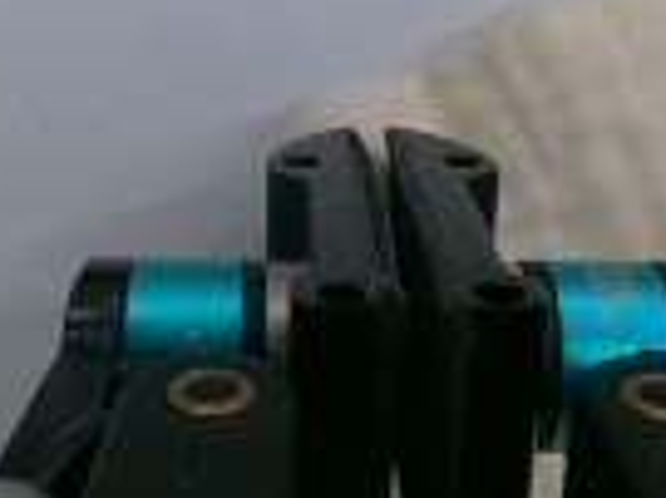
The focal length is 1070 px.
Between the spot at (115,451) and the spot at (293,204), the one closer to the camera is the spot at (115,451).
The segment joining the spot at (115,451) and the spot at (66,110) has a length of 0.067 m.
The spot at (244,27) has a depth from the camera of 0.132 m.
From the spot at (318,76) to the spot at (224,7) it is 0.015 m.
The direct distance between the spot at (505,229) and the spot at (293,204) works out to 0.029 m.
From the lens, the spot at (66,110) is about 0.122 m away.
Measured from the camera, the spot at (224,7) is 0.133 m away.
From the viewpoint of this photo, the spot at (318,76) is 0.132 m away.
